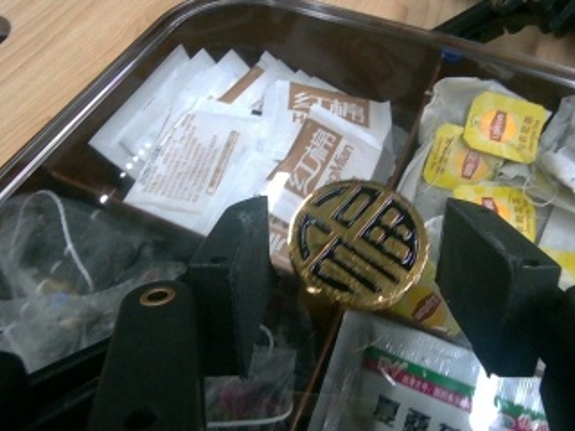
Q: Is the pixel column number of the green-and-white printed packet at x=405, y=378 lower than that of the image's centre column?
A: no
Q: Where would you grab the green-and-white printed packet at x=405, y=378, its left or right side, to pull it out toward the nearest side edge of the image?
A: right
